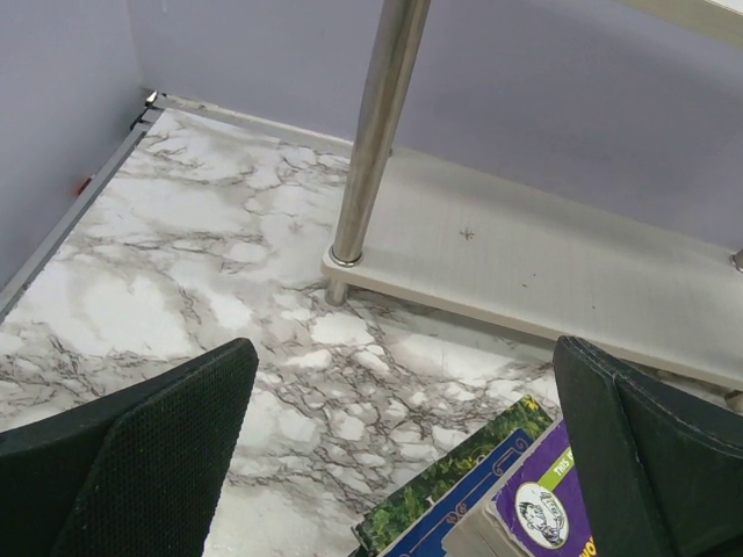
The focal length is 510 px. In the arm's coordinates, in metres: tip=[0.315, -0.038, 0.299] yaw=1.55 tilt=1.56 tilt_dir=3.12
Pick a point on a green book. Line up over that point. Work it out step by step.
Green book: pixel (384, 522)
Going straight down, the gripper lands at: (309, 553)
Gap right in the image ≈ 0.026 m
Gap up in the image ≈ -0.010 m, ignoring height (the point only appears above the landing spot because of the viewpoint)
Image right, in the arm's axes = (cos(yaw), sin(yaw)) = (cos(1.55), sin(1.55)) = (0.021, 1.000)
Image up, in the arm's axes = (-sin(yaw), cos(yaw)) = (-1.000, 0.021)
Move = gap right × image right + gap up × image up = 0.026 × (0.021, 1.000) + (-0.010) × (-1.000, 0.021) = (0.011, 0.026) m
Goal = tip + move = (0.315, -0.038) + (0.011, 0.026) = (0.326, -0.012) m
Length of the move = √(0.011² + 0.026²) = 0.028 m
Lined up before the move (within 0.02 m)? 0.028 ≥ 0.02, so no
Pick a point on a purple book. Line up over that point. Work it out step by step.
Purple book: pixel (538, 504)
Going straight down, the gripper lands at: (309, 553)
Gap right in the image ≈ 0.062 m
Gap up in the image ≈ -0.028 m, ignoring height (the point only appears above the landing spot because of the viewpoint)
Image right, in the arm's axes = (cos(yaw), sin(yaw)) = (cos(1.55), sin(1.55)) = (0.021, 1.000)
Image up, in the arm's axes = (-sin(yaw), cos(yaw)) = (-1.000, 0.021)
Move = gap right × image right + gap up × image up = 0.062 × (0.021, 1.000) + (-0.028) × (-1.000, 0.021) = (0.029, 0.061) m
Goal = tip + move = (0.315, -0.038) + (0.029, 0.061) = (0.344, 0.023) m
Length of the move = √(0.029² + 0.061²) = 0.068 m
Lined up before the move (within 0.02 m)? 0.068 ≥ 0.02, so no
